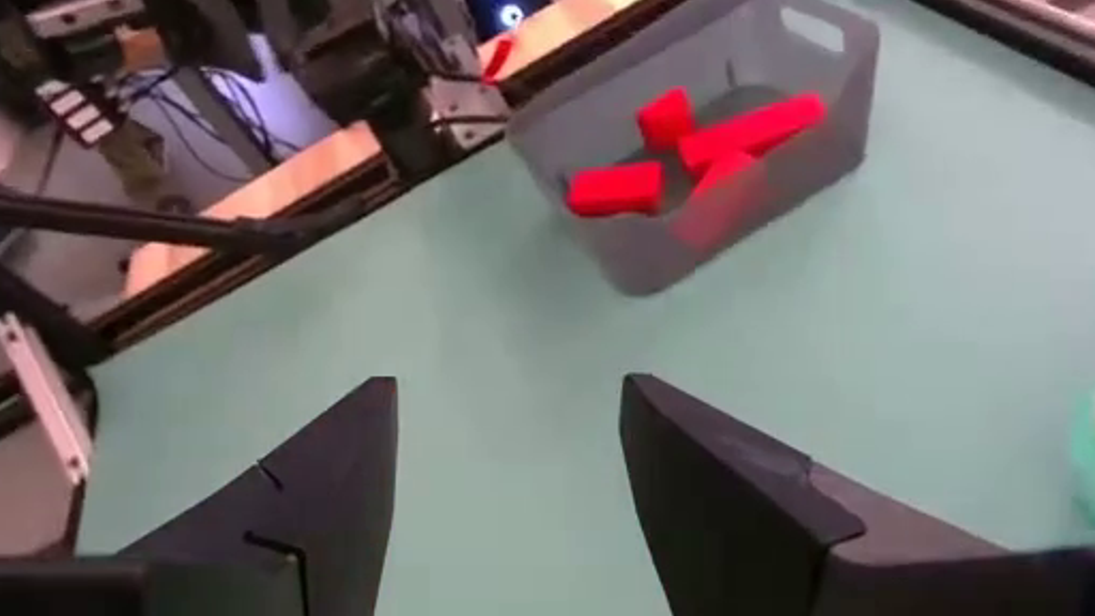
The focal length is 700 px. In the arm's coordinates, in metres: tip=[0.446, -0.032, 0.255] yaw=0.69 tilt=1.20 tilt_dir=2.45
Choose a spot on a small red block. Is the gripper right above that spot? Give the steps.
Small red block: at (766, 127)
Spot straight below the gripper: below the picture
Gap right in the picture ≈ 0.105 m
Gap up in the picture ≈ 0.332 m
Picture right, in the arm's axes = (cos(yaw), sin(yaw)) = (cos(0.69), sin(0.69)) = (0.771, 0.637)
Picture up, in the arm's axes = (-sin(yaw), cos(yaw)) = (-0.637, 0.771)
Move = gap right × picture right + gap up × picture up = 0.105 × (0.771, 0.637) + 0.332 × (-0.637, 0.771) = (-0.131, 0.323) m
New position = tip + move = (0.446, -0.032) + (-0.131, 0.323) = (0.315, 0.291) m
Length of the move = √((-0.131)² + 0.323²) = 0.349 m
Lined up (within 0.02 m)? 0.349 ≥ 0.02, so no
